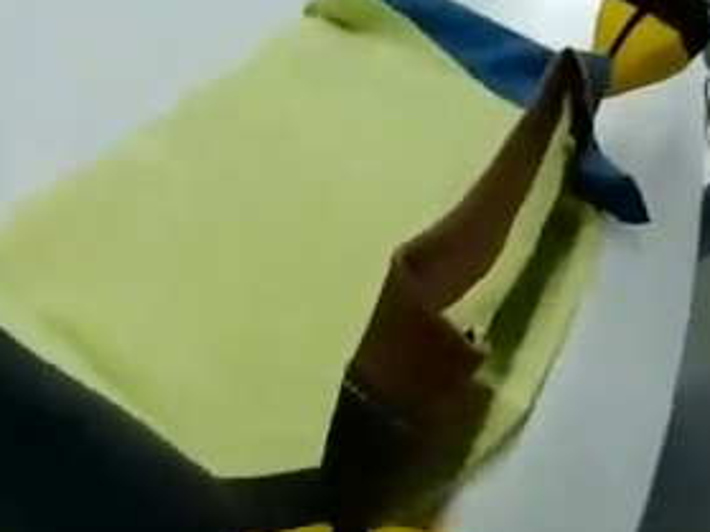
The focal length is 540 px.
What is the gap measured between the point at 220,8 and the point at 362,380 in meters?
0.306

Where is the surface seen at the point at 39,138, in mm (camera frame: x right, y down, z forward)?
(-160, -66, 236)

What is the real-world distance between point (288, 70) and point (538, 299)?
0.171 metres

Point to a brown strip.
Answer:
(482, 232)

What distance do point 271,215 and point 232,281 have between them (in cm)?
3.4

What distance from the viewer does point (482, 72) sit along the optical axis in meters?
0.274

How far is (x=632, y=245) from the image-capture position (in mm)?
245

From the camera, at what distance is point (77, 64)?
27.5 cm

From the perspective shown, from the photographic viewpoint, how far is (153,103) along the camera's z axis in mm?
259

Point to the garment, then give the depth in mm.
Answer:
(215, 283), 187 mm

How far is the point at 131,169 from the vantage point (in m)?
0.217

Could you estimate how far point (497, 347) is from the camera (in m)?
0.197

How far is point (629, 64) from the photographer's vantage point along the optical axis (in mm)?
210

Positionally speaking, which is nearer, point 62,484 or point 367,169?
point 62,484

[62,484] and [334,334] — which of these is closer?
[62,484]

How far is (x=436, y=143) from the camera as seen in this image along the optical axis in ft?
0.809

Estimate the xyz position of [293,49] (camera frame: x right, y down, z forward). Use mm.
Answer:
(-34, -121, 283)

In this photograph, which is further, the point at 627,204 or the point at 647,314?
the point at 627,204

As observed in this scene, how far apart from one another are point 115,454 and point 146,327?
0.057 metres
